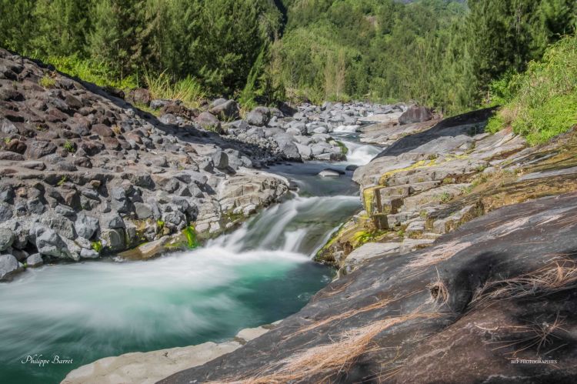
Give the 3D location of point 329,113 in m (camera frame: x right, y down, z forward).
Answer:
(3.36, -6.40, 34.03)

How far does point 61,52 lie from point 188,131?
7.42 meters

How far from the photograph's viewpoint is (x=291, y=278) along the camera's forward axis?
678 centimetres

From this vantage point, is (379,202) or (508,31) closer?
(379,202)

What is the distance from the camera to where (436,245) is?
3.72 metres

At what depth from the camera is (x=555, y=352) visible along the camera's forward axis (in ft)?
5.12

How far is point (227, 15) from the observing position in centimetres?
2248

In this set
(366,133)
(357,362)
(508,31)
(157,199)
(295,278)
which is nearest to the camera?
(357,362)

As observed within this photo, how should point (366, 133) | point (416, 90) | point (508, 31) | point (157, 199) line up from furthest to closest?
point (416, 90) > point (366, 133) > point (508, 31) > point (157, 199)

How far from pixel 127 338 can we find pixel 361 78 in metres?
55.7

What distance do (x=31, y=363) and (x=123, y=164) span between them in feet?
15.8

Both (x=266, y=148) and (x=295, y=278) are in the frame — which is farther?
(x=266, y=148)

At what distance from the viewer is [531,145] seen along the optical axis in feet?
22.7

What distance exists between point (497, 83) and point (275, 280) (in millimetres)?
11072

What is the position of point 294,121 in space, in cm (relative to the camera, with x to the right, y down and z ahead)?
(30, -367, 2184)

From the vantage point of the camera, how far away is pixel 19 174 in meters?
6.76

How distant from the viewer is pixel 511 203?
14.0 feet

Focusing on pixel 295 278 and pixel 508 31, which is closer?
pixel 295 278

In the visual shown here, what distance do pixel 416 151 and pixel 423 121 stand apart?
45.2ft

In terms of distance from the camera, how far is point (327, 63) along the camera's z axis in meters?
47.3

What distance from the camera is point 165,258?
7.21 m

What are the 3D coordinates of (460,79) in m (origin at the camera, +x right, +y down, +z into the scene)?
(7.49, -4.89, 18.16)

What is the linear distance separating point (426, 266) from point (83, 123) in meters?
8.23
